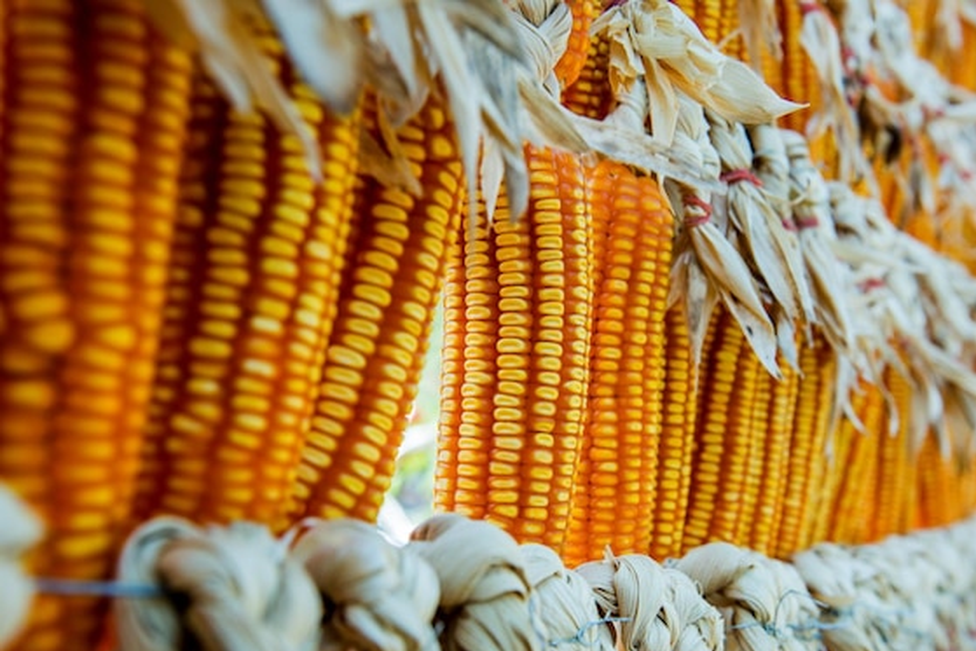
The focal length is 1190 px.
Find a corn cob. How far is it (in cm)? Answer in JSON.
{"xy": [248, 308], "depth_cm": 38.0}
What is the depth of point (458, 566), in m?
0.413
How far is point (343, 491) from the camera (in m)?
0.418
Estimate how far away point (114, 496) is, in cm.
35.1
